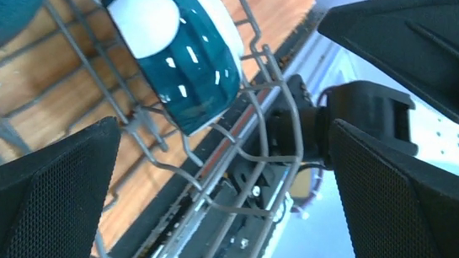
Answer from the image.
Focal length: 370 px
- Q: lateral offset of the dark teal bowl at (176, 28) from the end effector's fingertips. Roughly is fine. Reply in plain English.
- Looks like 3 cm left.
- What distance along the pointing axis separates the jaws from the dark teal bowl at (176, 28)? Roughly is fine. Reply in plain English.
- Roughly 7 cm ahead of the tips.
